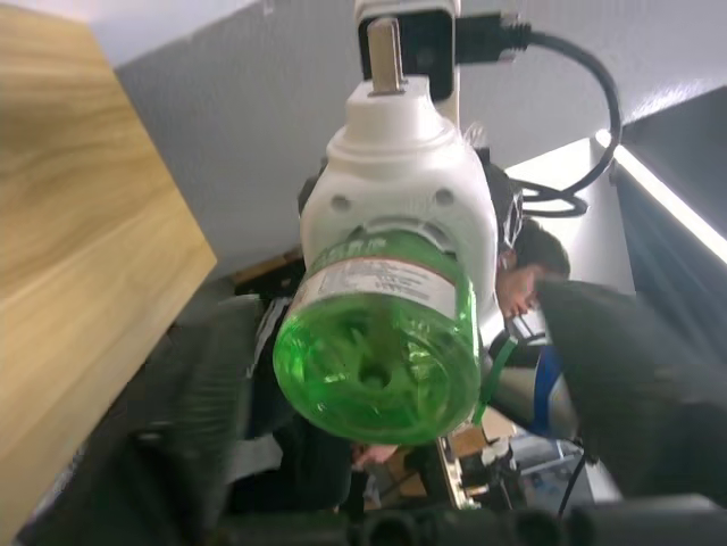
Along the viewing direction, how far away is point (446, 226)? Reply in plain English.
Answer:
Seen from the camera, point (446, 226) lies at a depth of 118 mm.
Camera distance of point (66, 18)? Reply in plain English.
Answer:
From where the picture was taken, point (66, 18) is about 504 mm away.
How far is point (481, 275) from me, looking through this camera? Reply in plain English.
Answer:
Measured from the camera, point (481, 275) is 126 mm away.
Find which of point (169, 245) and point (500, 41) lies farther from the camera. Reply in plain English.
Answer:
Checking point (169, 245) against point (500, 41), the farther from the camera turns out to be point (169, 245).
